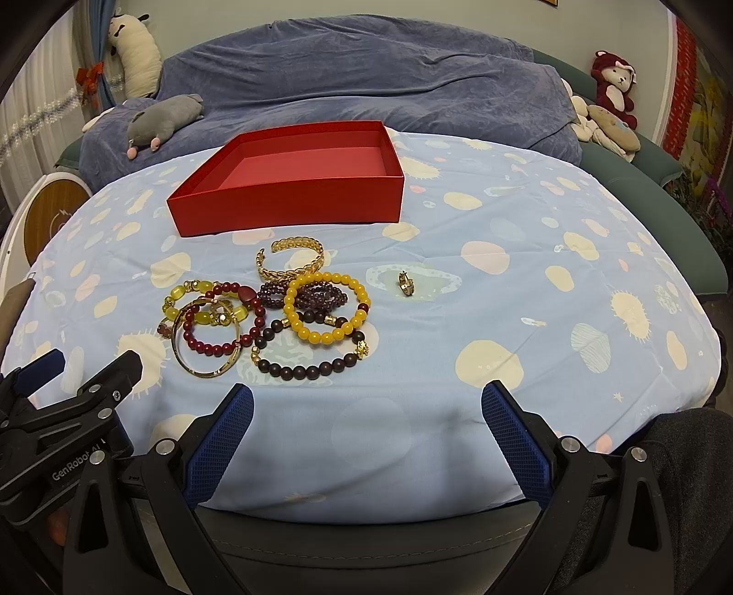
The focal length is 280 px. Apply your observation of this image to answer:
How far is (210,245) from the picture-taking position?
0.249 metres

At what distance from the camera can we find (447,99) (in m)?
0.972

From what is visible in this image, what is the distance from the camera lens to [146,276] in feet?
0.730

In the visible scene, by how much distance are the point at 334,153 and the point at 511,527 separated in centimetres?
48.5

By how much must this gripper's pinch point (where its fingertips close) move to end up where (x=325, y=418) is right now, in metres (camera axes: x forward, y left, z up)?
(0.018, 0.025, -0.024)

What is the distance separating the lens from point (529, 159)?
451mm

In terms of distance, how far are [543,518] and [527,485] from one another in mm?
28

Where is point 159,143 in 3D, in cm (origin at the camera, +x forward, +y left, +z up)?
(75.5, 82.7, 65.0)

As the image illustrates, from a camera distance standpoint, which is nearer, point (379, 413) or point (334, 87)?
point (379, 413)

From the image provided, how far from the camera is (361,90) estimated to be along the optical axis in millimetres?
1001

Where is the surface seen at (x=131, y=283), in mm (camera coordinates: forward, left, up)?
(216, 243, 24)

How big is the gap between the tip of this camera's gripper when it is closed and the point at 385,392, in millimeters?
33

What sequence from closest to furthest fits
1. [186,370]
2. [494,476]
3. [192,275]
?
[494,476] → [186,370] → [192,275]

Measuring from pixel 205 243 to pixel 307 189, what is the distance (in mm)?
120

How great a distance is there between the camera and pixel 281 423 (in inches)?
5.68

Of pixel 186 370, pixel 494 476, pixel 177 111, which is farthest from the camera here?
pixel 177 111

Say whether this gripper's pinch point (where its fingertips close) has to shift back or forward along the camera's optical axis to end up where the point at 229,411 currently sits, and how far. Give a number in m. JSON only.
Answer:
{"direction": "back", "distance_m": 0.041}

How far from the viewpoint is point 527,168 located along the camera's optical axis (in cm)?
41.2

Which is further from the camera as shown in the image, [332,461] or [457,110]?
[457,110]

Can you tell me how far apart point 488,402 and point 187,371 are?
0.183m

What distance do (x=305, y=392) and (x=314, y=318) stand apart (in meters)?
0.054

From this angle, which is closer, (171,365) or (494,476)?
(494,476)

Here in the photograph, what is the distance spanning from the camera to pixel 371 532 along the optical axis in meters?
0.116

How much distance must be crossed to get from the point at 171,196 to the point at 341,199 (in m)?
0.184

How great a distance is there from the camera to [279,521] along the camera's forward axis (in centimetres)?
11.6

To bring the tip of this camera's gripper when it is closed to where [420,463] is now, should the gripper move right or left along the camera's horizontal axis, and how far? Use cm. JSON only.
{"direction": "right", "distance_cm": 2.6}

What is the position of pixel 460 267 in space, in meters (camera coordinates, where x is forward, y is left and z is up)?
(0.228, -0.077, 0.034)
